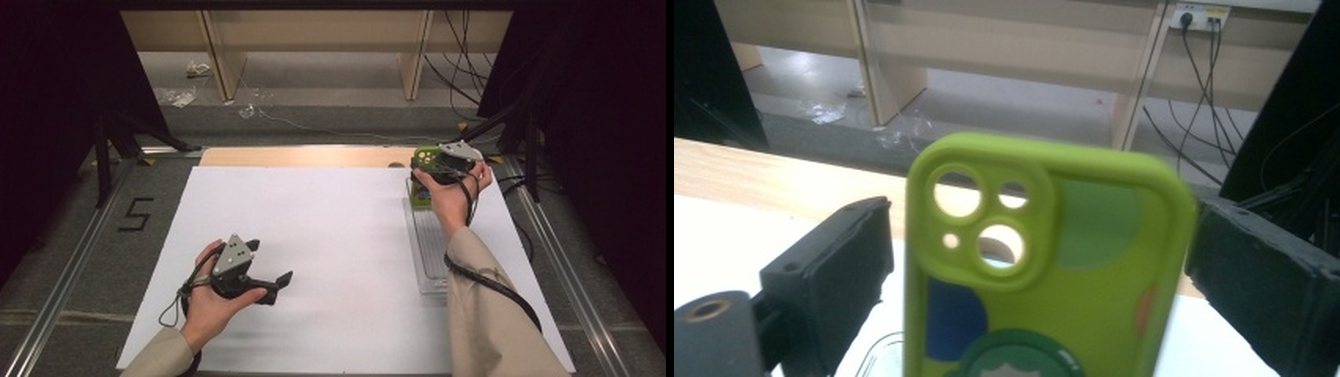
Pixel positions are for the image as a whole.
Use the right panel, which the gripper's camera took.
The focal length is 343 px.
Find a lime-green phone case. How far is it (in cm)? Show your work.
Position in the image: (1043, 267)
Endpoints: (906, 254), (1182, 258)
Apparent span = sqrt((1182 - 906)**2 + (258 - 254)**2) = 276 px
True span ~ 6.7 cm
Distance = focal length * true span / apparent span = 343 * 6.7 / 276 = 8.3 cm
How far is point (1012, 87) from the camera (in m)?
2.163
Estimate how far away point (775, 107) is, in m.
1.789
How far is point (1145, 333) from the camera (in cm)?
10.2
